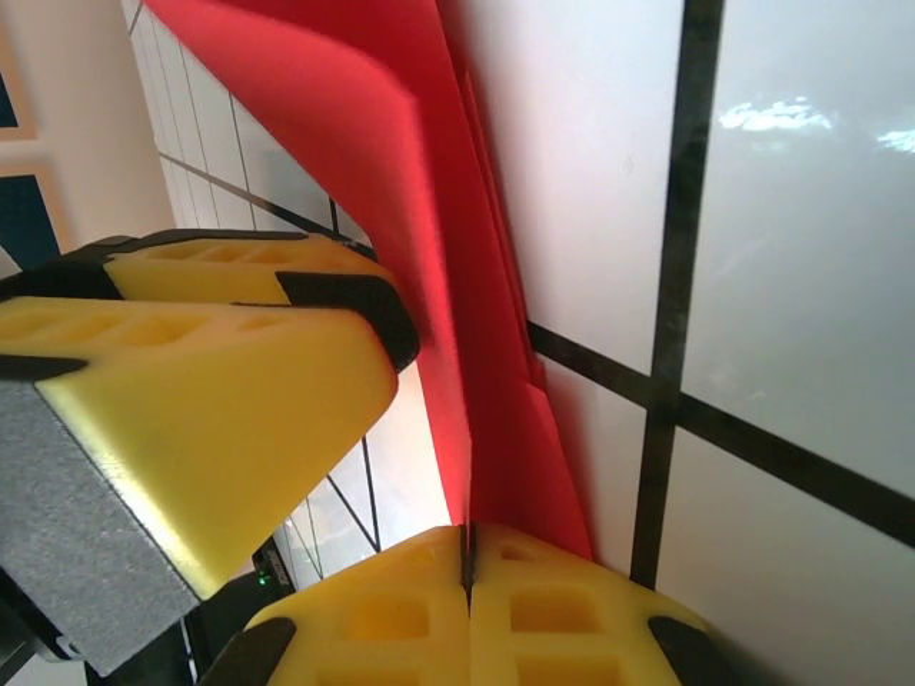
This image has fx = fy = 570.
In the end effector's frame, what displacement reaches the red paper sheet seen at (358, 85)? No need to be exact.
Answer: Left: 1 in, up: 3 in, forward: 0 in
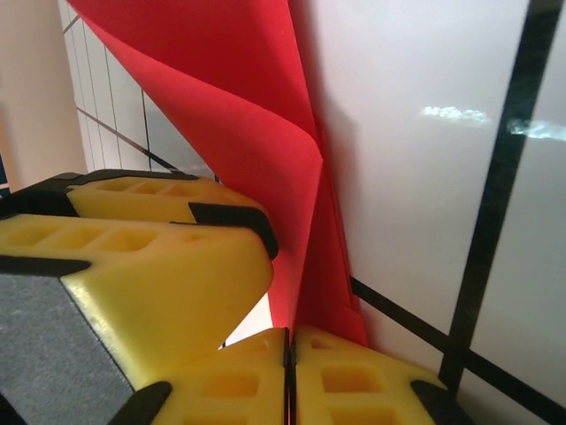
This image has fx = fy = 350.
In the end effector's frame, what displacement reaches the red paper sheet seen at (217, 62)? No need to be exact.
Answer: Left: 1 in, up: 3 in, forward: 1 in
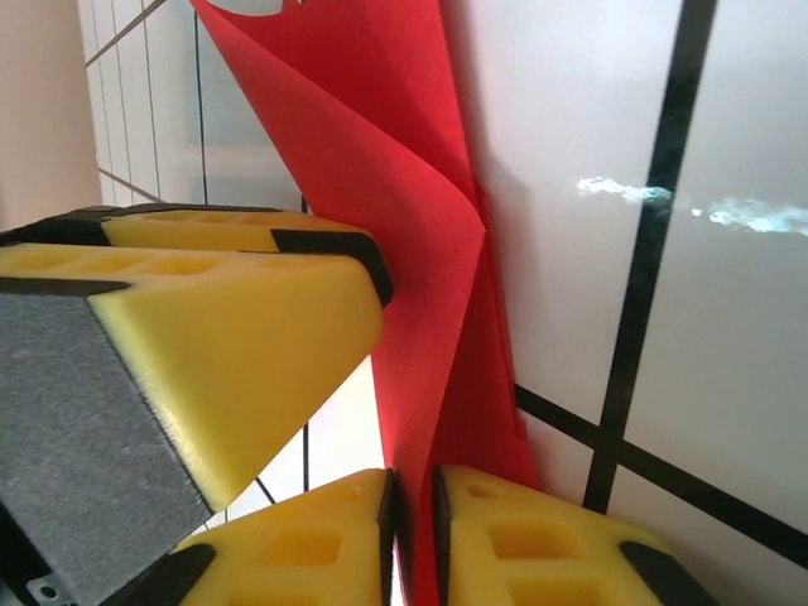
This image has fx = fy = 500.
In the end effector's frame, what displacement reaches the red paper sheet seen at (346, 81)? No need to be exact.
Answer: Left: 1 in, up: 3 in, forward: 2 in
